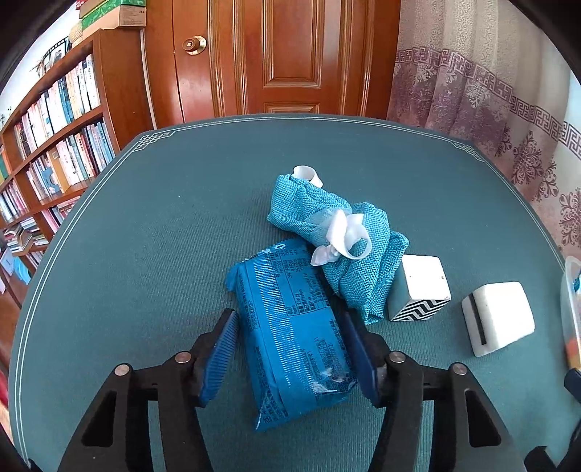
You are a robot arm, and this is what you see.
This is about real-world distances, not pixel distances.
how far away is point [328, 296] from point [400, 178] roughly 189mm
Which is further off, point [137, 377] or point [307, 386]? point [307, 386]
What's the straight distance from point [137, 377] over to point [362, 324]? roughly 100mm
Does point [328, 296] appear closer to the camera than point [400, 178] in this picture? Reply YES or NO. YES
